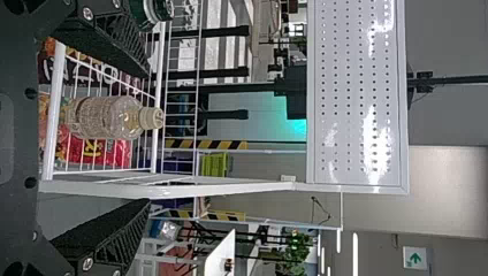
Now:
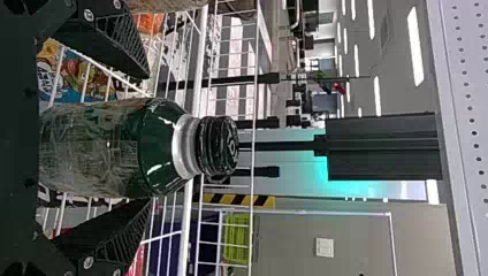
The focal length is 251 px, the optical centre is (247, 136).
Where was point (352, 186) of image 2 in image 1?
hidden
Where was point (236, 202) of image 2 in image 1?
[213, 147]
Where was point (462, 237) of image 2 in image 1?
[309, 88]
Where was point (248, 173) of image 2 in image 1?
[220, 115]
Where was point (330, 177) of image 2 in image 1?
[289, 116]
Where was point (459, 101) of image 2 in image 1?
[318, 14]
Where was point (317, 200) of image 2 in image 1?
[283, 144]
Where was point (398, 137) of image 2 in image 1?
hidden
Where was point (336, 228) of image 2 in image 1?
[298, 166]
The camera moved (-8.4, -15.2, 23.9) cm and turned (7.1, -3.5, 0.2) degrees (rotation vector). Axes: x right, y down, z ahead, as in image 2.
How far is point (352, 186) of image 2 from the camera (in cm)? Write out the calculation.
Same point in image 1: hidden, so can't triangulate
Depth by eye ≈ 187.3 cm
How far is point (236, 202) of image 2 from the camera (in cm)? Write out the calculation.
Same point in image 1: (213, 147)
Lens distortion: small
Without the rotation = (213, 147) rotated by (-7.1, 3.5, -0.2) degrees = (228, 178)
Parallax in y = 178 - 202 = -24 px
Pixels from centre = 178 - 136 = 42 px
Depth = (focal length * move down - pixels from centre * move ahead) / parallax = (251 * (-15.2) - 42 * 23.9) / (-24) = (-3815.2 - 1003.8) / (-24) = -4819 / (-24) = 200.8 cm
